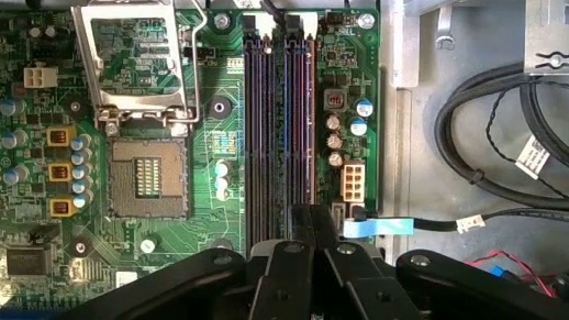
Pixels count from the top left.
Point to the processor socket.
148,177

